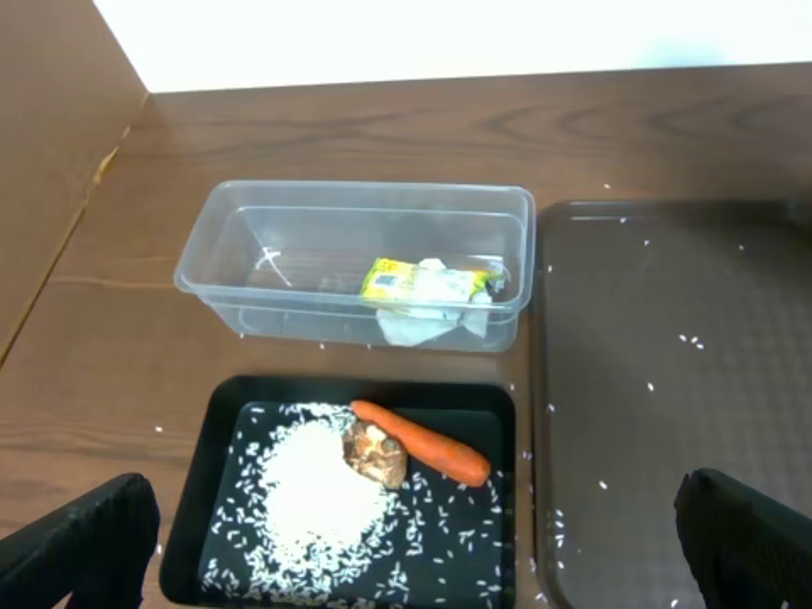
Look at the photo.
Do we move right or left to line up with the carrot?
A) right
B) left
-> A
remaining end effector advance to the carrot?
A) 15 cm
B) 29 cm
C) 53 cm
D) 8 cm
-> B
